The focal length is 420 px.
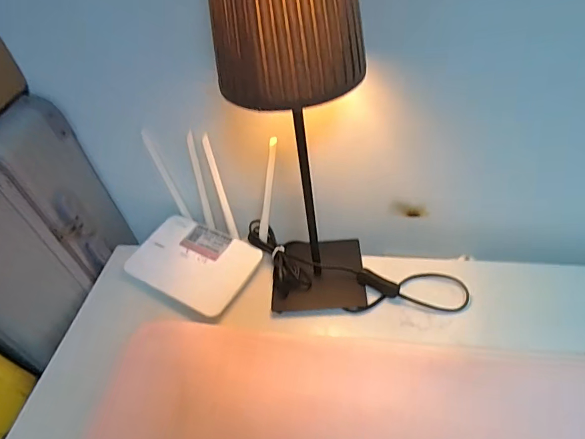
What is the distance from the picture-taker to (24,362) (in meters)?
0.556

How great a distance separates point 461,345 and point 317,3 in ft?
1.368

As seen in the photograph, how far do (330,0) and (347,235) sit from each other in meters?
0.365

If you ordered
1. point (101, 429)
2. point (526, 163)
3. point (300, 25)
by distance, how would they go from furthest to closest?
point (526, 163)
point (101, 429)
point (300, 25)

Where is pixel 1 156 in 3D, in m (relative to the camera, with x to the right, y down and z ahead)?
(-0.352, -0.076, 0.508)

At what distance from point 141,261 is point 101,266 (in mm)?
73

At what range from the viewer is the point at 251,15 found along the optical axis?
0.329m

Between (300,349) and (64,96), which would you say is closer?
(300,349)

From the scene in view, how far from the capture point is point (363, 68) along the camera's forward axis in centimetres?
39.5

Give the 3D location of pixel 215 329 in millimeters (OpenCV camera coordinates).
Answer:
(-103, 147, 561)

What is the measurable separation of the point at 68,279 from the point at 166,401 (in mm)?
249

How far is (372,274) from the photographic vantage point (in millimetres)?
588

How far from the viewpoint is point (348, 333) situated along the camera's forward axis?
54.2 centimetres

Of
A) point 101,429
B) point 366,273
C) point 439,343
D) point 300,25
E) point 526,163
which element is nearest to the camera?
point 300,25

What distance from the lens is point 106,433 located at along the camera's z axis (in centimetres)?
46.6

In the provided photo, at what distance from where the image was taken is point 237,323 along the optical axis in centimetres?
56.7

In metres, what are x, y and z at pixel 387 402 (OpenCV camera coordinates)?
(0.106, 0.204, 0.468)

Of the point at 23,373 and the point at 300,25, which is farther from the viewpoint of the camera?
the point at 23,373

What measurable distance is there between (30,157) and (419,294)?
0.546 m

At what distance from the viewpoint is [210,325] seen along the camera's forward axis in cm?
56.5

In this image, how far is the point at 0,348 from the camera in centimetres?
52.8

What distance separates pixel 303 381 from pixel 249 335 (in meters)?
0.096

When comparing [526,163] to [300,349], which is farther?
[526,163]
